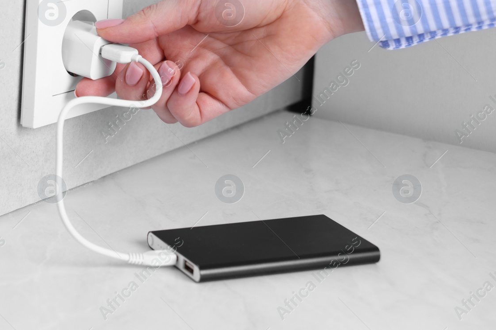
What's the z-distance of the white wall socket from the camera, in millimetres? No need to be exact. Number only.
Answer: 584
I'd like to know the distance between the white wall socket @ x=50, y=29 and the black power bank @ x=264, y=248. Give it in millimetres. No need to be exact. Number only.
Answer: 173
